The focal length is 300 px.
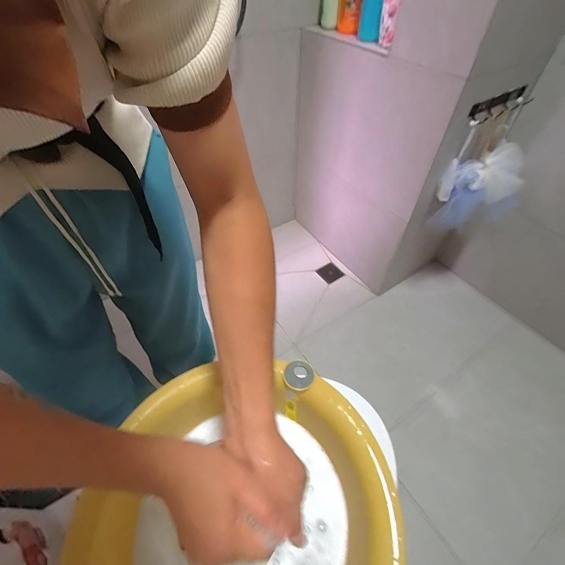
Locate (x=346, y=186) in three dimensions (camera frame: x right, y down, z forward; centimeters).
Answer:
(24.6, -36.6, 113.2)

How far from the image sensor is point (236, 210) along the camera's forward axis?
281 millimetres

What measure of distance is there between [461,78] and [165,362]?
2.959 feet

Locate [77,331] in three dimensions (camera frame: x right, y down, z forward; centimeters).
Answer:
(-30.0, 7.1, 43.5)

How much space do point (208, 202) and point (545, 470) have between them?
3.769 feet

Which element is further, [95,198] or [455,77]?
[455,77]

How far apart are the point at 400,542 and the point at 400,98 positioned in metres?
0.93

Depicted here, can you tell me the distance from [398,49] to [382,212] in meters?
0.46

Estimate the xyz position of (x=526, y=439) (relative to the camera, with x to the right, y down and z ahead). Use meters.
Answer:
(0.739, 0.475, 0.898)

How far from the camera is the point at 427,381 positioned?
3.603 ft

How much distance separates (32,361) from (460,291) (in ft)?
4.59

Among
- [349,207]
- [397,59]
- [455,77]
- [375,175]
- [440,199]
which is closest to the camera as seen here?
[455,77]

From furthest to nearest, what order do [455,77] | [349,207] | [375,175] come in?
[349,207], [375,175], [455,77]

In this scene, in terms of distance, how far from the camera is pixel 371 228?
1127 millimetres

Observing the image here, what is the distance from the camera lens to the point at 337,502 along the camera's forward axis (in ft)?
1.36

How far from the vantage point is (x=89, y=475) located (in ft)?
0.74

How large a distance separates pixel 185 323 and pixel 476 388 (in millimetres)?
1023

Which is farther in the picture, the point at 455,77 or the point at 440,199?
the point at 440,199

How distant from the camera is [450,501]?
0.81m

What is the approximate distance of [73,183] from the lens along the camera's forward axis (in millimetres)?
336

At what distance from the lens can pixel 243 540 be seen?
22.2 cm

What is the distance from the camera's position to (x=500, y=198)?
820mm

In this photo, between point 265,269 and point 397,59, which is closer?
point 265,269
